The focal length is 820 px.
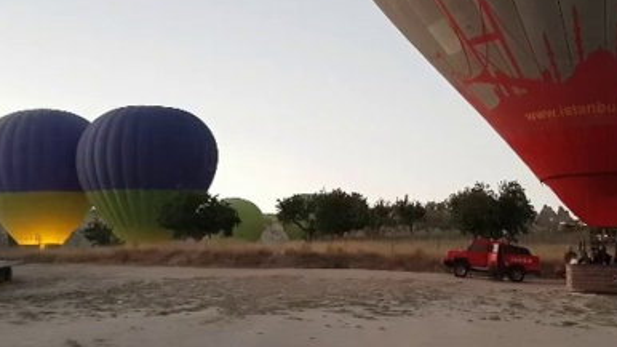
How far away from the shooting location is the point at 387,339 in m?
13.8

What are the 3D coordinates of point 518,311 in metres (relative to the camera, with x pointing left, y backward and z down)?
(-4.74, -18.32, 3.10)

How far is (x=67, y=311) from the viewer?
63.3 ft

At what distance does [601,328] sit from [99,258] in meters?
37.1

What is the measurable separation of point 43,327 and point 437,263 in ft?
68.6

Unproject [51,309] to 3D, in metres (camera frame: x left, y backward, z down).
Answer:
(5.95, -19.73, 3.15)

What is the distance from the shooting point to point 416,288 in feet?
78.6

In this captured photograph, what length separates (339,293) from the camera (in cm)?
2229

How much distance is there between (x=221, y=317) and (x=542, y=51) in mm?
9581

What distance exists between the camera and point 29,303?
2149cm

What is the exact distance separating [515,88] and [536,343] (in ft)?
26.7

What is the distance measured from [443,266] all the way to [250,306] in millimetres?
15789

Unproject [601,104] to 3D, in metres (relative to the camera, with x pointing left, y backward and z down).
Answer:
(-6.87, -18.73, -1.60)

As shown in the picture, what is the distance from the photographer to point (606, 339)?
1398cm

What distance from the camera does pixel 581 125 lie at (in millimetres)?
19059

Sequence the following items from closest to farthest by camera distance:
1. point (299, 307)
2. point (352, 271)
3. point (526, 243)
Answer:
point (299, 307), point (352, 271), point (526, 243)

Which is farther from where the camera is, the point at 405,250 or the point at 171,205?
the point at 171,205

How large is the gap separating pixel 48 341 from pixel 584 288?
1503 cm

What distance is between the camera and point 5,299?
891 inches

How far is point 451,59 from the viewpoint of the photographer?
2099 cm

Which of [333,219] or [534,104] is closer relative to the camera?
[534,104]

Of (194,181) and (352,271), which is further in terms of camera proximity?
(194,181)

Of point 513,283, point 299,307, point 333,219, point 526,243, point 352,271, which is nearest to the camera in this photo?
point 299,307
